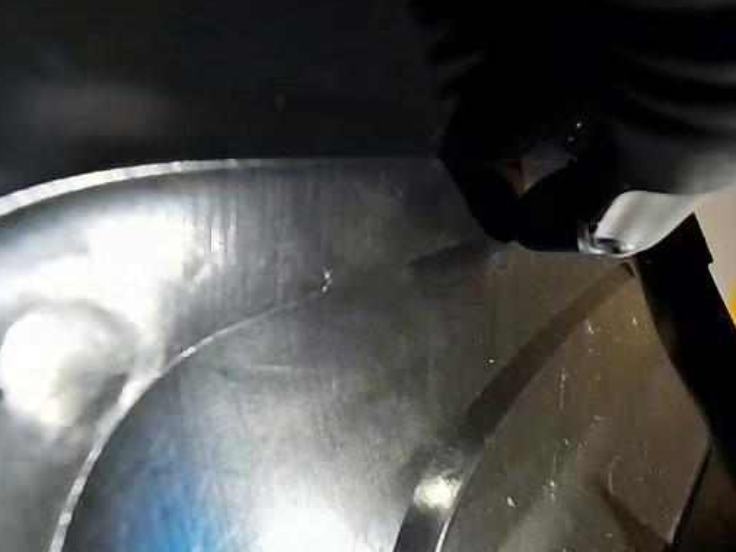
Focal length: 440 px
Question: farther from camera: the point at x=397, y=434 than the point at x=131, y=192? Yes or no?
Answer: Yes

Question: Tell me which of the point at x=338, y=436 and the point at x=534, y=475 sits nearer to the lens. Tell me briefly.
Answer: The point at x=338, y=436 is in front.

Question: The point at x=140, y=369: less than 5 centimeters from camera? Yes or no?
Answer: No

